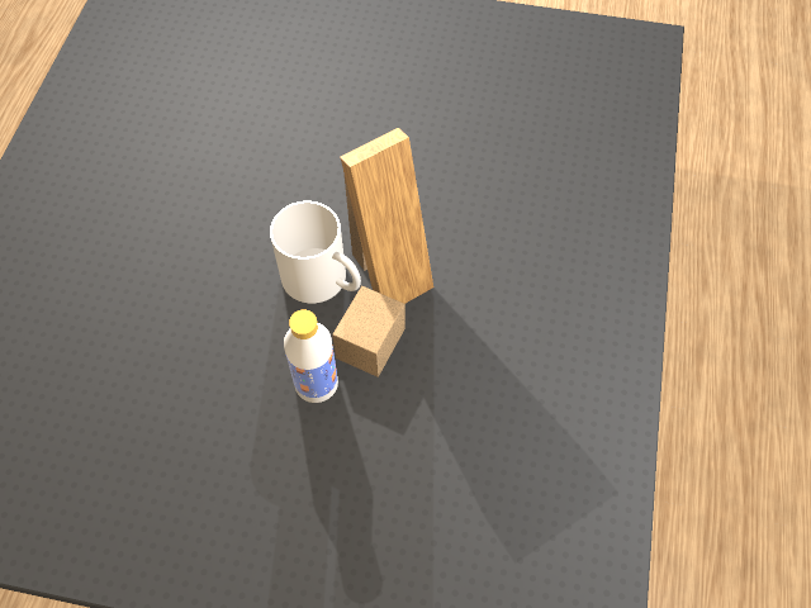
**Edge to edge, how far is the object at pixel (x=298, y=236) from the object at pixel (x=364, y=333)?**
1 cm

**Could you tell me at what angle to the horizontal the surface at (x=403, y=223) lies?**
76 degrees

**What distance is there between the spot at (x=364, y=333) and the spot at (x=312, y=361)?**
9 cm

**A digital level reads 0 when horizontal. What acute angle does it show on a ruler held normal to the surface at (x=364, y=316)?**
90 degrees

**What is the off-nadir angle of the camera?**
30 degrees

